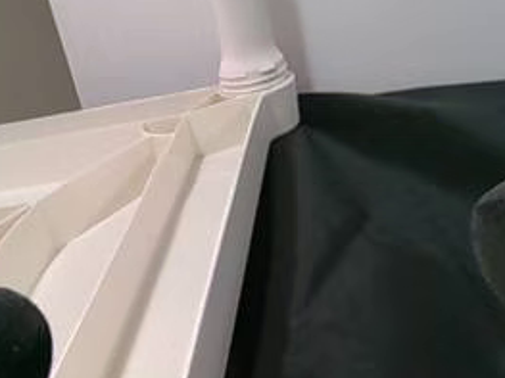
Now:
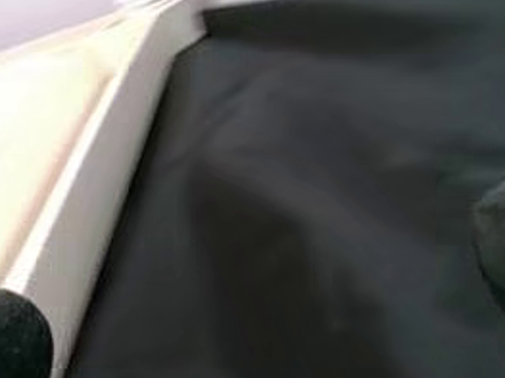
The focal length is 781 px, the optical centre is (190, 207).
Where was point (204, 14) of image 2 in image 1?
[299, 99]
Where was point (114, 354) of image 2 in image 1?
out of view
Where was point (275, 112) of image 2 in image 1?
[393, 243]
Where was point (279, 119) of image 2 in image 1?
[399, 255]
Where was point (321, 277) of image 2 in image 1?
out of view
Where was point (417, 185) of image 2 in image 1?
out of view
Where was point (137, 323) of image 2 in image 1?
out of view
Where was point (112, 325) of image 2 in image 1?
out of view
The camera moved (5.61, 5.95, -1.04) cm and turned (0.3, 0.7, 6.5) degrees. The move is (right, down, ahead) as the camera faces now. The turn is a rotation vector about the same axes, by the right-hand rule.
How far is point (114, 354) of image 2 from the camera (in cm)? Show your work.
Match in image 1: out of view, so can't triangulate
Depth ≈ 28.2 cm
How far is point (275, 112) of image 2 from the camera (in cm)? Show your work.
Match in image 1: (393, 243)
Lens distortion: small
Without the rotation = (393, 243) rotated by (-0.3, -0.7, -6.5) degrees = (386, 224)
Disparity in y = 224 - 112 = 112 px
Pixels from centre = 224 - 207 = 17 px
Depth = (focal length · move down - pixels from centre · move ahead) / disparity = (781 · 5.95 - 17 · (-1.04)) / 112 = (4646.95 - (-17.68)) / 112 = 4664.63 / 112 = 41.6 cm
